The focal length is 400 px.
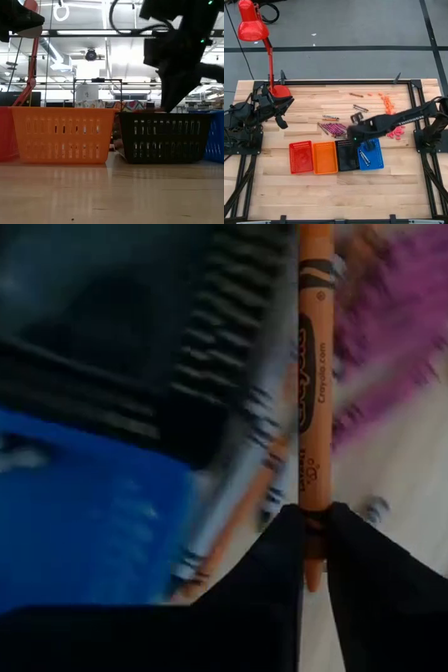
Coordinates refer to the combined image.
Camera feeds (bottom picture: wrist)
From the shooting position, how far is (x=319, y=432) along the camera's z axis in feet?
0.319

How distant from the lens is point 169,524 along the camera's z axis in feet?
0.566

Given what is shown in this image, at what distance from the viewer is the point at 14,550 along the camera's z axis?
0.156m

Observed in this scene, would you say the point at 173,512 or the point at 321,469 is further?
the point at 173,512

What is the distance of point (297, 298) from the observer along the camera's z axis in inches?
6.70

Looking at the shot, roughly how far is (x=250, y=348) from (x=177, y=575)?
0.101m

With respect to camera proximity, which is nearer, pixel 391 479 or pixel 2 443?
pixel 2 443

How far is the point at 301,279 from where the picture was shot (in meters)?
0.096

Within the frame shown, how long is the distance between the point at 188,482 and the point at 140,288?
0.252 feet

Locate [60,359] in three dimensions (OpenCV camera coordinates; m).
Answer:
(-0.056, -0.031, 0.148)

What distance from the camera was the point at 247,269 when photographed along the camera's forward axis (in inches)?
6.34

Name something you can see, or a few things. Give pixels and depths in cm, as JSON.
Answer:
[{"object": "orange crayon", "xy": [315, 348], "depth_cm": 9.5}]

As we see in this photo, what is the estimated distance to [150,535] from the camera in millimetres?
171

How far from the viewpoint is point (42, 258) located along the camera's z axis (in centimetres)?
14.1

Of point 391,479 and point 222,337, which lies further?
point 391,479

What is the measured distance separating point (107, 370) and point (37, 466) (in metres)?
0.042

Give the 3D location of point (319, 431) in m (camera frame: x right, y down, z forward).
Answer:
(0.024, -0.004, 0.097)

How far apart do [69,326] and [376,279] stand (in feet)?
0.425
